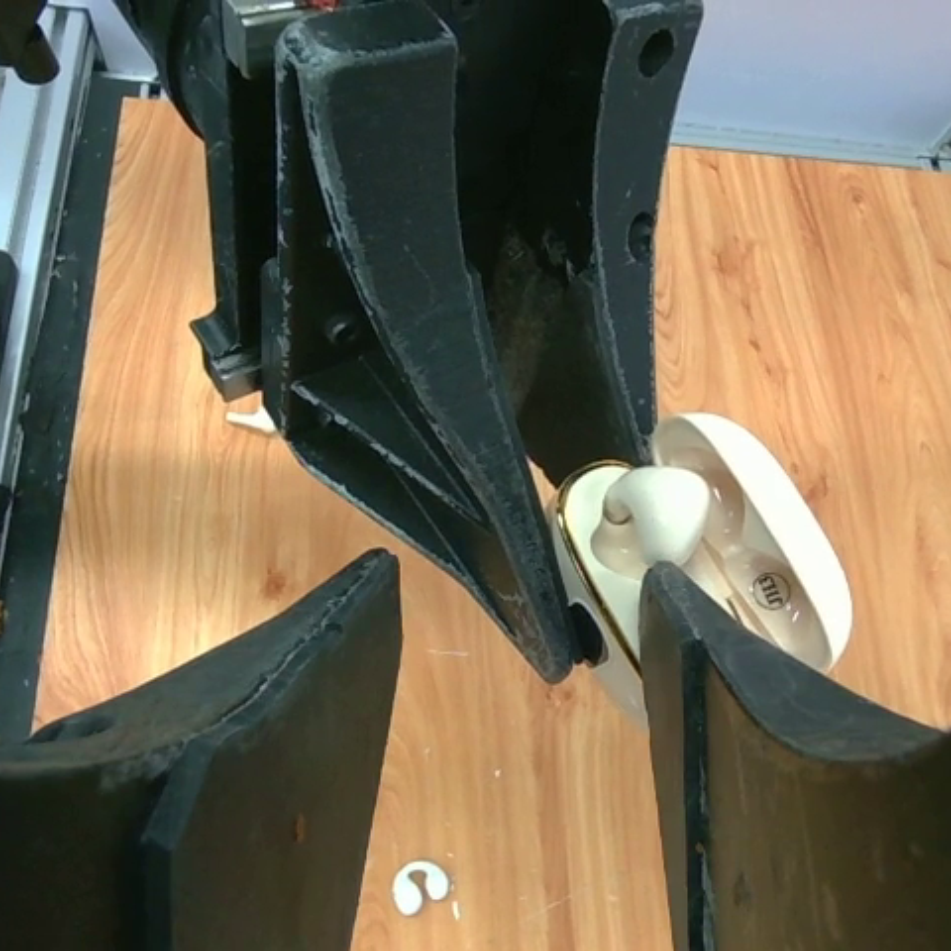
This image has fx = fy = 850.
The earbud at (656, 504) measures 1.9 cm across.
